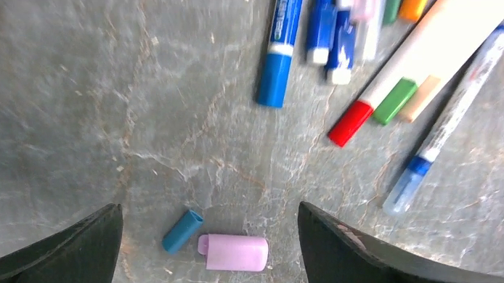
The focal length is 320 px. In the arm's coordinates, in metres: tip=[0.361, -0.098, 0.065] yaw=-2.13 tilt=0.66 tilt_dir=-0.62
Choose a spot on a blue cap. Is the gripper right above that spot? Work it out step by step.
Blue cap: pixel (189, 222)
Spot straight below the gripper: (206, 180)
Offset right in the picture ≈ -0.010 m
Offset up in the picture ≈ -0.027 m
Picture right, in the arm's axes = (cos(yaw), sin(yaw)) = (cos(-2.13), sin(-2.13)) = (-0.531, -0.848)
Picture up, in the arm's axes = (-sin(yaw), cos(yaw)) = (0.848, -0.531)
Move = offset right × picture right + offset up × picture up = -0.010 × (-0.531, -0.848) + (-0.027) × (0.848, -0.531) = (-0.018, 0.023) m
New position = tip + move = (0.361, -0.098) + (-0.018, 0.023) = (0.343, -0.075) m
Distance to move = √((-0.018)² + 0.023²) = 0.029 m
Lined up (within 0.02 m)? 0.029 ≥ 0.02, so no
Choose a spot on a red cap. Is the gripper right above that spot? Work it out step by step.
Red cap: pixel (359, 112)
Spot straight below the gripper: (206, 180)
Offset right in the picture ≈ 0.096 m
Offset up in the picture ≈ 0.042 m
Picture right, in the arm's axes = (cos(yaw), sin(yaw)) = (cos(-2.13), sin(-2.13)) = (-0.531, -0.848)
Picture up, in the arm's axes = (-sin(yaw), cos(yaw)) = (0.848, -0.531)
Move = offset right × picture right + offset up × picture up = 0.096 × (-0.531, -0.848) + 0.042 × (0.848, -0.531) = (-0.015, -0.104) m
New position = tip + move = (0.361, -0.098) + (-0.015, -0.104) = (0.346, -0.202) m
Distance to move = √((-0.015)² + (-0.104)²) = 0.105 m
Lined up (within 0.02 m)? 0.105 ≥ 0.02, so no
